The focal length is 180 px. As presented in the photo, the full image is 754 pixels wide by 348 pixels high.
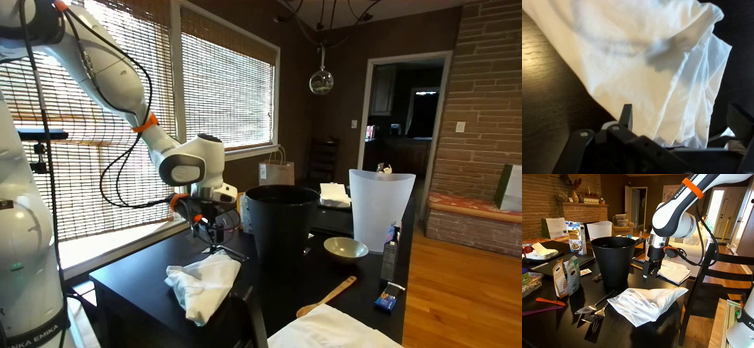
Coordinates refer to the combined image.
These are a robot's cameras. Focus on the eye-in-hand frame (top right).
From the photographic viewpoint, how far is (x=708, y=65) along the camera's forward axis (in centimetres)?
29.9

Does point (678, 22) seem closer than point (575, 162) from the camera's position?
No

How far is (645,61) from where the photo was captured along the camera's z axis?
27.8cm

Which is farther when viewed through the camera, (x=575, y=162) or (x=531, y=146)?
(x=531, y=146)

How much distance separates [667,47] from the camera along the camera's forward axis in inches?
10.83

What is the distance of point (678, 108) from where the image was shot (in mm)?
297

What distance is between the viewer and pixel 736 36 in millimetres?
298

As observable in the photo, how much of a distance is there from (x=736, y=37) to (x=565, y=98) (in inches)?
12.09

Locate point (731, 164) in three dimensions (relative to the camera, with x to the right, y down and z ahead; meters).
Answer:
(0.045, 0.037, 0.083)

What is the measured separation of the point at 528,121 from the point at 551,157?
0.279 ft

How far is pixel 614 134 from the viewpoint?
0.109m

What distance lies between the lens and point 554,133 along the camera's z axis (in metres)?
0.319

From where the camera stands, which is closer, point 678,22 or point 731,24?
point 678,22

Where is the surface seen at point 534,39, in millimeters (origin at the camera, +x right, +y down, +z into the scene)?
(-145, -67, 258)

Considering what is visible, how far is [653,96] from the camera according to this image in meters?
0.287

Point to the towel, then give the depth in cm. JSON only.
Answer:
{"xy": [627, 65], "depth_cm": 27.5}

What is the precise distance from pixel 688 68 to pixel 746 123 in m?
0.169

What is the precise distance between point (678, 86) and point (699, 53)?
0.063m
